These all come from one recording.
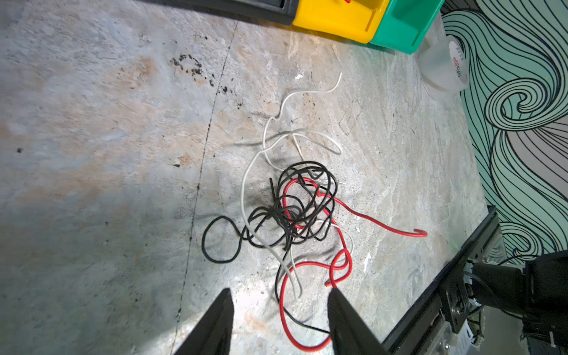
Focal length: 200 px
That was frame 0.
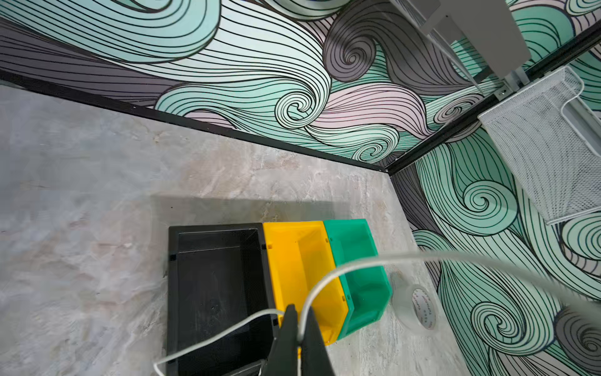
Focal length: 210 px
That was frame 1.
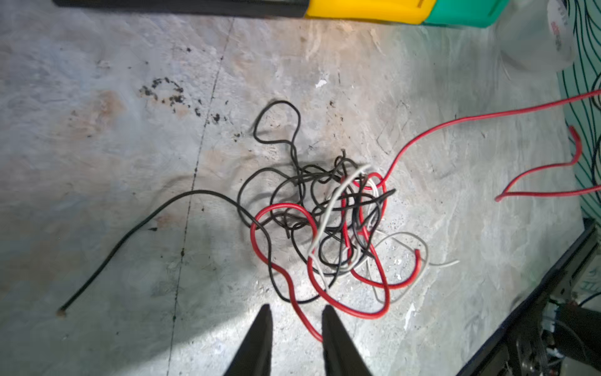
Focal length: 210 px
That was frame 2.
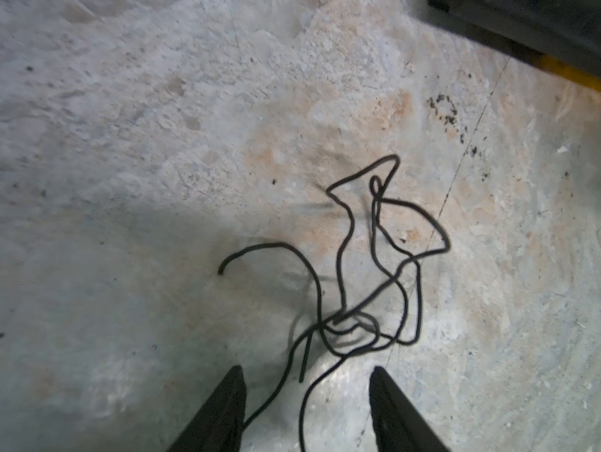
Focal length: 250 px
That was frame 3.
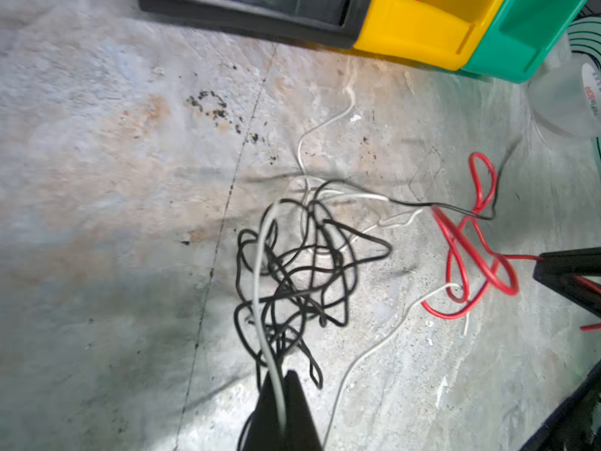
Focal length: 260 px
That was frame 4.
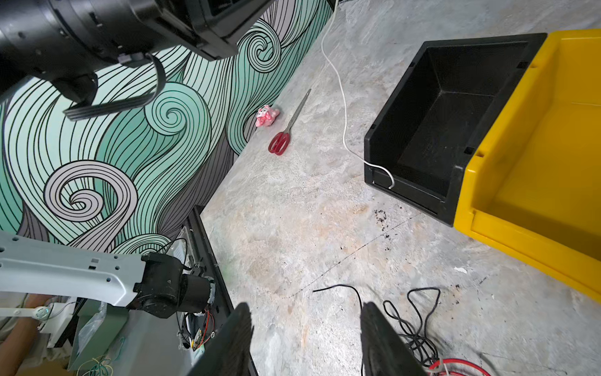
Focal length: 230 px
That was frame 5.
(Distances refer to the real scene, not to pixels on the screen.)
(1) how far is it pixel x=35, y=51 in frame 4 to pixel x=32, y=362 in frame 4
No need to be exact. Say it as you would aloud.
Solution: one hundred twenty millimetres
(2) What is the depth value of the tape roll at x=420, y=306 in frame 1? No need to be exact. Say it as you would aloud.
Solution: four hundred seventy-seven millimetres
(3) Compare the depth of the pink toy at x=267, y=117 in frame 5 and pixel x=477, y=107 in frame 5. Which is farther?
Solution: the pink toy at x=267, y=117 in frame 5
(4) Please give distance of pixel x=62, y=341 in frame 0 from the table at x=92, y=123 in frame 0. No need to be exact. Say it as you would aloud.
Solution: one hundred seven millimetres
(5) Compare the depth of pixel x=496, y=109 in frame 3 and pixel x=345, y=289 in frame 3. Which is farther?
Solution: pixel x=496, y=109 in frame 3
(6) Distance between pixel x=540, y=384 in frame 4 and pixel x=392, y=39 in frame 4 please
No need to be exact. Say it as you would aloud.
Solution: three hundred forty-five millimetres
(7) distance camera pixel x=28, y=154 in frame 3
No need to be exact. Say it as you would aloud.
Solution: eighty-three millimetres
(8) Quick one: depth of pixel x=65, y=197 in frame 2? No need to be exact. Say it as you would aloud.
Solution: one hundred one millimetres
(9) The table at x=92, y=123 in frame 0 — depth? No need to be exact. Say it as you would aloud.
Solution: one hundred fifteen millimetres
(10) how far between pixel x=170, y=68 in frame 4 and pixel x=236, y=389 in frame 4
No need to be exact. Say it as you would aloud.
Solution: one hundred fifty-nine millimetres
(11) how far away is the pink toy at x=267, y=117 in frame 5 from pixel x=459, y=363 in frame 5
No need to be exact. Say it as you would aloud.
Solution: five hundred forty-five millimetres
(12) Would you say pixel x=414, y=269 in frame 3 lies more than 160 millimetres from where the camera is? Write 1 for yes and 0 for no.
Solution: 0
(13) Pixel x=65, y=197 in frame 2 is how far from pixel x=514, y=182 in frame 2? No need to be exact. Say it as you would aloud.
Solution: four hundred fifty-eight millimetres
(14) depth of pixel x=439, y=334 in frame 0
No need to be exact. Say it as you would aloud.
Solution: two hundred eighty-three millimetres
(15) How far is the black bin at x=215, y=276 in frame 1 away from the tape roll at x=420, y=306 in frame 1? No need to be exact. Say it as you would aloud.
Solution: four hundred forty-nine millimetres
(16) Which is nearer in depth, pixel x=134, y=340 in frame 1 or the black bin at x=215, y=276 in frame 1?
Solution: pixel x=134, y=340 in frame 1
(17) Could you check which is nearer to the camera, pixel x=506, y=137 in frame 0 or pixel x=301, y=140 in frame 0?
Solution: pixel x=301, y=140 in frame 0
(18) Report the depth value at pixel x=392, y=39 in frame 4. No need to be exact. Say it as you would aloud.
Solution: one hundred seventy-seven millimetres
